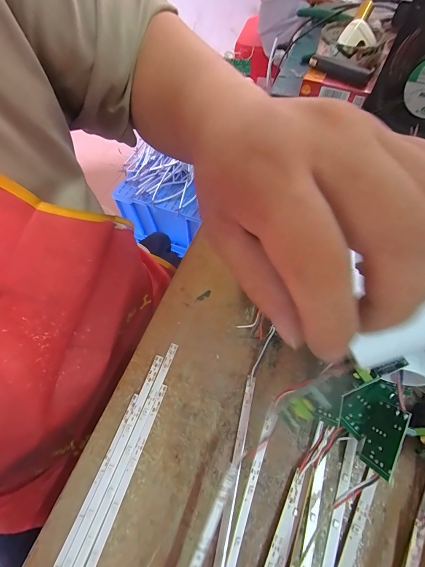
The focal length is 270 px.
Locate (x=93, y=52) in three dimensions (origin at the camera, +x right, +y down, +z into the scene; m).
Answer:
(-0.093, -0.180, 0.209)

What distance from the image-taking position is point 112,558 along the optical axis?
0.16 m

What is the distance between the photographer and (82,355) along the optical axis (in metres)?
0.22

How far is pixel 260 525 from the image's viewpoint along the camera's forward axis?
0.540 ft

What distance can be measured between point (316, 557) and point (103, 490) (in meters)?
0.14

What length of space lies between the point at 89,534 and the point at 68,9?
34.2cm

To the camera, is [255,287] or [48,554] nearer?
[255,287]

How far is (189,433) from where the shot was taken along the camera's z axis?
0.631 ft

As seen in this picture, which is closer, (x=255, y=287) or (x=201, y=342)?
(x=255, y=287)

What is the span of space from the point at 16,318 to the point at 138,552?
0.523 feet

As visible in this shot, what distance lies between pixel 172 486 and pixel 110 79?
31.6 cm

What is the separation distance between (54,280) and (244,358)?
0.508 feet

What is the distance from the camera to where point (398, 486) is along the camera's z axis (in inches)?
6.75

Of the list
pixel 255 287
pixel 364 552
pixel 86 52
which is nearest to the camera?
pixel 255 287

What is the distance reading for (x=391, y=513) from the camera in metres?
0.17

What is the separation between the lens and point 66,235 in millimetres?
216

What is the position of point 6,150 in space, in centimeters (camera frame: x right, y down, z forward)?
(-13.7, -8.8, 17.9)

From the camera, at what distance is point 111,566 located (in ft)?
0.53

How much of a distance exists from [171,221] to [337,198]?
2.151ft

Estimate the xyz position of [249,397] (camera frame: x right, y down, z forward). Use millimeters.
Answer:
(27, 84, 198)

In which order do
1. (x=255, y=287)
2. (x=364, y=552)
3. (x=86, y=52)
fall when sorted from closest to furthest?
(x=255, y=287) < (x=364, y=552) < (x=86, y=52)

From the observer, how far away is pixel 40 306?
0.585ft

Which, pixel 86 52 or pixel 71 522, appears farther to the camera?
pixel 86 52
